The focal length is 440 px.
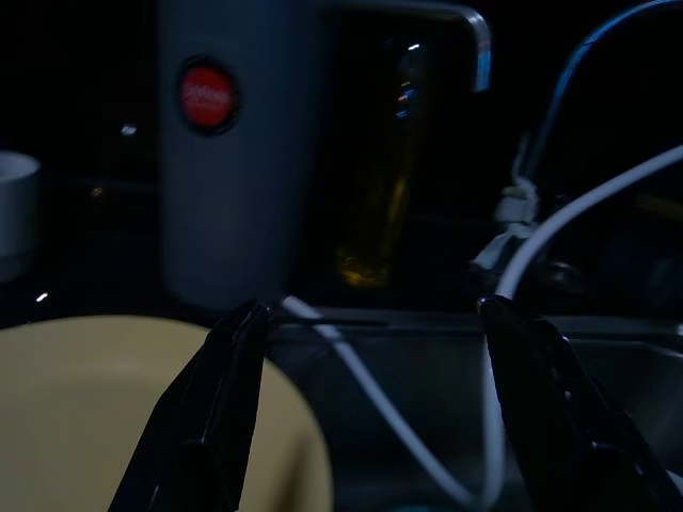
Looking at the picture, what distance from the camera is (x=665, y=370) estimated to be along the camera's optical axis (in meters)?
0.499

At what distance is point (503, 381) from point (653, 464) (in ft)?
0.111

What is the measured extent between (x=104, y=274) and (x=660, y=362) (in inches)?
23.44

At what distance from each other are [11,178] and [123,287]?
0.109 m

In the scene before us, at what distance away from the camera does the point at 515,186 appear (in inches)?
17.73

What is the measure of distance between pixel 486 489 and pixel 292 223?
22.7 centimetres

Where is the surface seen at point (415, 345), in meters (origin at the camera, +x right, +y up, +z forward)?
(0.068, -0.090, 0.419)

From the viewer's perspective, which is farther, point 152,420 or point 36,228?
point 36,228

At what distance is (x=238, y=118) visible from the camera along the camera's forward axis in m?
0.278

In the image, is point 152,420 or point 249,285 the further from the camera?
point 249,285

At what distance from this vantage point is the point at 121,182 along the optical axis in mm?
420

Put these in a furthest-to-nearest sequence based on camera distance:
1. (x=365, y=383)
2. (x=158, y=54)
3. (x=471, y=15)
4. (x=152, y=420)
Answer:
(x=365, y=383) → (x=158, y=54) → (x=471, y=15) → (x=152, y=420)

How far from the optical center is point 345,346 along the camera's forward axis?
0.393 m

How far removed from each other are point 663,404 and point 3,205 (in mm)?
672

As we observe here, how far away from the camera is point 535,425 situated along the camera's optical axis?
0.253 feet

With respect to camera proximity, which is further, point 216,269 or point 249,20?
point 216,269

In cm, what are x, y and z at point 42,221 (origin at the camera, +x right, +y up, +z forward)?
(-23.8, 2.4, 33.9)

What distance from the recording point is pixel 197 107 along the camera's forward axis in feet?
0.907

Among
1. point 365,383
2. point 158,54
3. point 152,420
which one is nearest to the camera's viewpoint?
point 152,420

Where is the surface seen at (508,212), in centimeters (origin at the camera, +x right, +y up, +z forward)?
(17.2, 4.2, 45.5)

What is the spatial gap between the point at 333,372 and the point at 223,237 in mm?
158

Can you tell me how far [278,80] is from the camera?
0.900 ft

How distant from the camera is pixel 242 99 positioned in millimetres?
273
